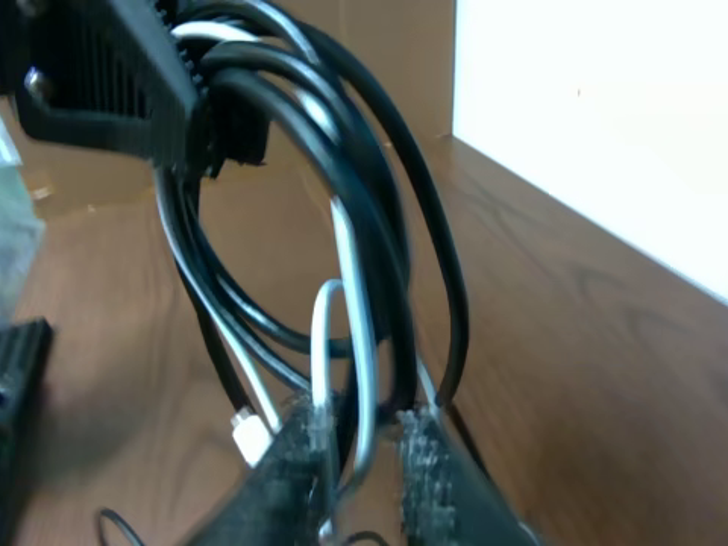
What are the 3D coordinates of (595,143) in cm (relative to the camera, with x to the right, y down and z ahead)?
(31.7, -17.8, 68.1)

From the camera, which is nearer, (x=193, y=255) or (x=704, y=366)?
(x=193, y=255)

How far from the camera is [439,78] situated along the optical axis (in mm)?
972

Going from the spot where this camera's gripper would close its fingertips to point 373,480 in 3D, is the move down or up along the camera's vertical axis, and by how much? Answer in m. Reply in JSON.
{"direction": "down", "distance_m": 0.135}

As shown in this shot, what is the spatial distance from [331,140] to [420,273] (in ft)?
1.81

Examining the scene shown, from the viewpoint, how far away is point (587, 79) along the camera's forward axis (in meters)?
0.67

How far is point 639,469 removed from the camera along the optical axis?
39.5 cm

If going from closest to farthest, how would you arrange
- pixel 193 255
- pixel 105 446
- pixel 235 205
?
pixel 193 255
pixel 105 446
pixel 235 205

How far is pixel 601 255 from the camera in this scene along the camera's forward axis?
2.109 feet

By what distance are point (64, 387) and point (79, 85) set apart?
1.599ft

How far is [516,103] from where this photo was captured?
823mm

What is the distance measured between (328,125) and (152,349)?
0.53 meters

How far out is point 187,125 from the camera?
3.77 inches

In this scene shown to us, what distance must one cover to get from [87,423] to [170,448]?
100mm

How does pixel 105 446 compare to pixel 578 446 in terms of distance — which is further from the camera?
pixel 105 446

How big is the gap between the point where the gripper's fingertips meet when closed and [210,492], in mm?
364

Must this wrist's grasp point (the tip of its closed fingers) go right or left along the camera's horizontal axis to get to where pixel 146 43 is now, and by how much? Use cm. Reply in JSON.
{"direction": "left", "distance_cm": 4.1}

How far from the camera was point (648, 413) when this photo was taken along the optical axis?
0.44m

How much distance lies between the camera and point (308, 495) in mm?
63

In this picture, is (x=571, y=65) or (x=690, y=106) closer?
(x=690, y=106)

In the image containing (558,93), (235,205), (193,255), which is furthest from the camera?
(235,205)

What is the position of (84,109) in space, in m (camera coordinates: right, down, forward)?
(-0.074, -0.043, 0.127)

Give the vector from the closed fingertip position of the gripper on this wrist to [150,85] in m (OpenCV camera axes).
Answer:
(-0.041, -0.073, 0.006)

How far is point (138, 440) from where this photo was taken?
44.9cm

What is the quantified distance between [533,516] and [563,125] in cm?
56.4

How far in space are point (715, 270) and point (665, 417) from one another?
22.0 centimetres

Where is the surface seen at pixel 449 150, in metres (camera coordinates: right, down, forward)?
(0.168, -0.240, 0.971)
